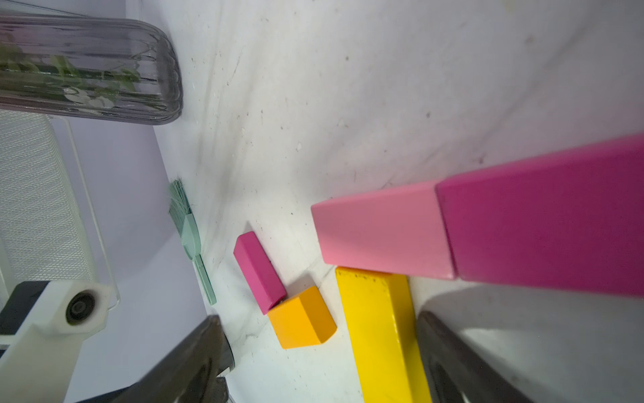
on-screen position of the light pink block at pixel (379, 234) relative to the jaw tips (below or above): Above.
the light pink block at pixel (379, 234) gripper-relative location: 0.9 in right / 1.5 in up / 0.3 in forward.
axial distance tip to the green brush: 9.3 in.
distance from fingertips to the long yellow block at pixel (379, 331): 1.0 in.
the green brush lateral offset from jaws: 8.1 in left.
